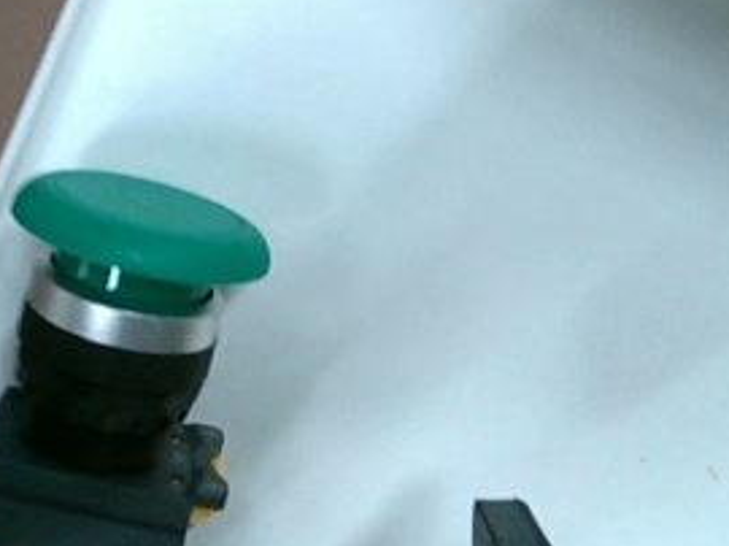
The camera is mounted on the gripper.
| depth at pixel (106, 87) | 18.9 centimeters |
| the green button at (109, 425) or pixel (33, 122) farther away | pixel (33, 122) |
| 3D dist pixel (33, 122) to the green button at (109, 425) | 6.6 centimeters |
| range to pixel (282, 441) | 20.8 centimeters |
